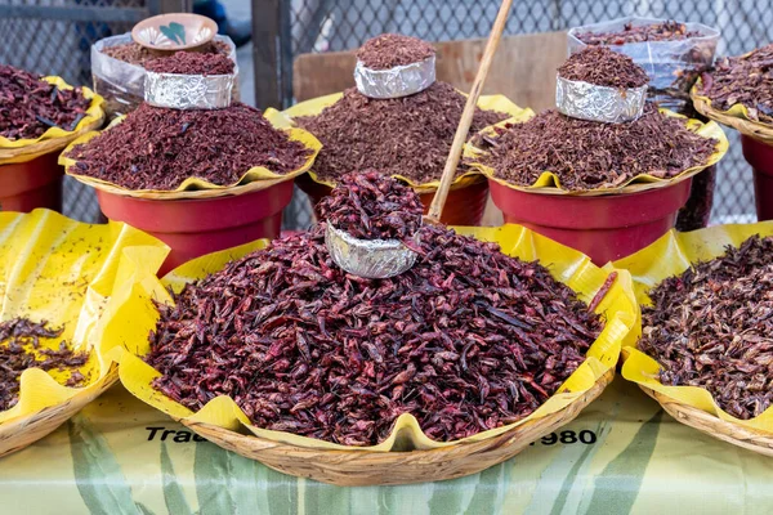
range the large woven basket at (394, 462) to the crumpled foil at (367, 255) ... 0.7 feet
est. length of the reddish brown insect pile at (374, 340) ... 1.5 feet
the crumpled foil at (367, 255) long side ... 0.3 feet
